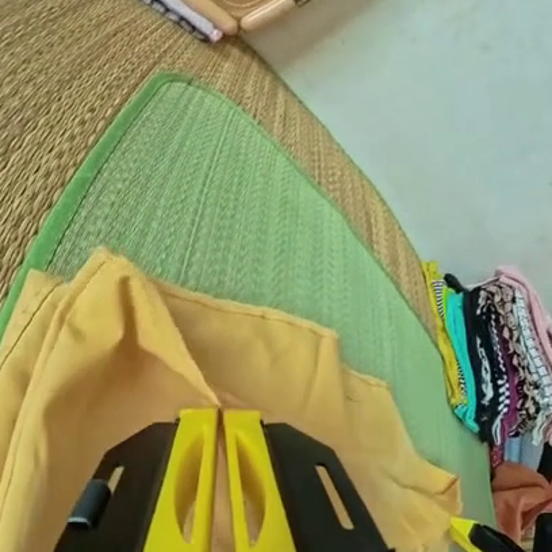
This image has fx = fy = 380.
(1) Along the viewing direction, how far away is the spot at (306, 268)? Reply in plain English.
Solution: The spot at (306, 268) is at a depth of 0.615 m.
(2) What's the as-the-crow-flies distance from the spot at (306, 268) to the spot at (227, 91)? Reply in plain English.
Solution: The direct distance between the spot at (306, 268) and the spot at (227, 91) works out to 0.360 m.
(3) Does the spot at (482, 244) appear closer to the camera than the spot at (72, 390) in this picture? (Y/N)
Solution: N
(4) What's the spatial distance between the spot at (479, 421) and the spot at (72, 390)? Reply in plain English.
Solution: Between the spot at (479, 421) and the spot at (72, 390), the distance is 1.256 m.
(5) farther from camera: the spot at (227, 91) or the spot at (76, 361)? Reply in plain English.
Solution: Of the spot at (227, 91) and the spot at (76, 361), the one with the larger depth is the spot at (227, 91).
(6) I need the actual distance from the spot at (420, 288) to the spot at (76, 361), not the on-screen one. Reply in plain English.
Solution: The spot at (76, 361) lies at a distance from the spot at (420, 288) of about 1.186 m.
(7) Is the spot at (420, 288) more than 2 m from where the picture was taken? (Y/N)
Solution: N
